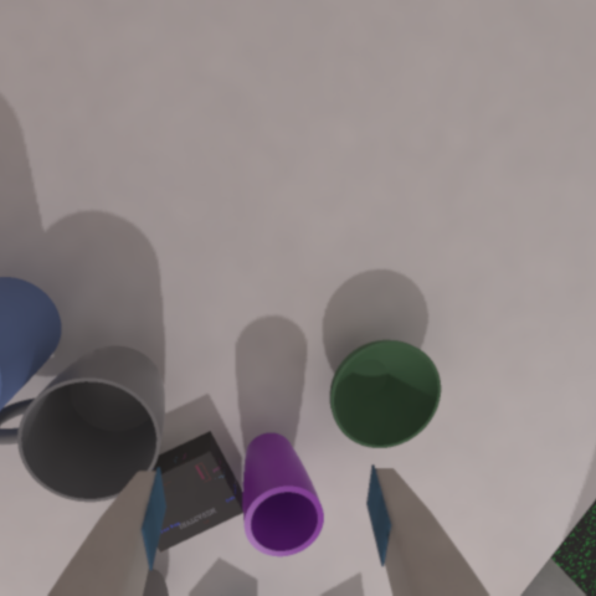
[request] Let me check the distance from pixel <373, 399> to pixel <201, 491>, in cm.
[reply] 15.6 centimeters
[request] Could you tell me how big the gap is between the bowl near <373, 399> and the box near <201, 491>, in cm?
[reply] 9.5 centimeters
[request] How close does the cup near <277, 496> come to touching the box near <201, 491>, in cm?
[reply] 1.0 centimeters
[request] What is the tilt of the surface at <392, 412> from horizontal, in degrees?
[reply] 51 deg
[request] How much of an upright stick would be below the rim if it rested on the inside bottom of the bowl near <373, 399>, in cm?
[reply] 3.7 centimeters
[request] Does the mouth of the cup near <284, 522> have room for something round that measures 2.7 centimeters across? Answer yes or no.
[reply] Yes
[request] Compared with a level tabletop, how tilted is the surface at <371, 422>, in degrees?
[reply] 54 deg
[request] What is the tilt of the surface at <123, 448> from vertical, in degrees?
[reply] 6 deg
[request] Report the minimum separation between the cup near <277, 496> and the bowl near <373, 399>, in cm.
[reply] 3.9 centimeters
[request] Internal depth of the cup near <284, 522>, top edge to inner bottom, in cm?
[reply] 7.7 centimeters
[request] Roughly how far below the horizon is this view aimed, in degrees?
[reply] 73 deg
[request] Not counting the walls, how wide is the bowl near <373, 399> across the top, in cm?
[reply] 8.1 centimeters
